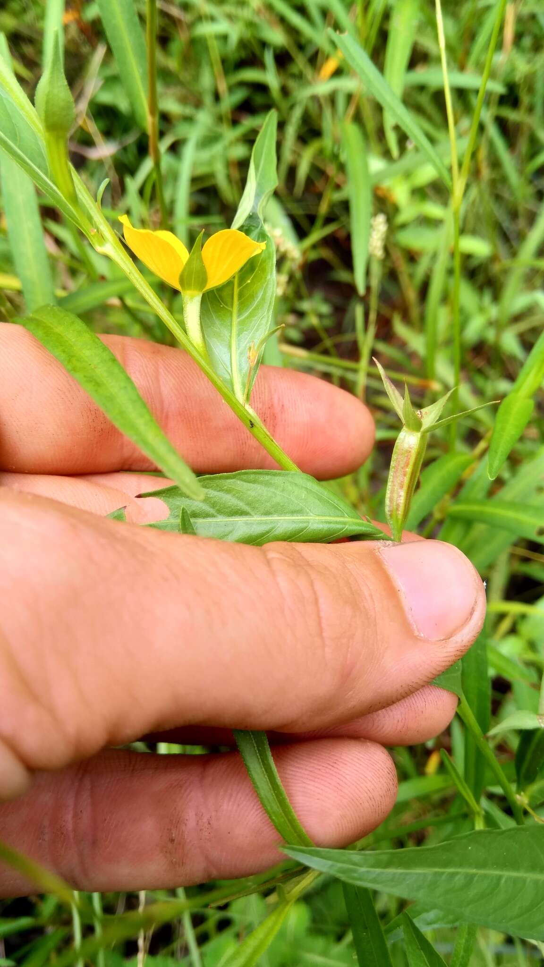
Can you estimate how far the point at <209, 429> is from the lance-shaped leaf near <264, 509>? 5.3 cm.
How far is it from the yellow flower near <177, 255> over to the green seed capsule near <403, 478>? 4.1 cm.
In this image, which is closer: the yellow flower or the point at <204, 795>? The yellow flower.
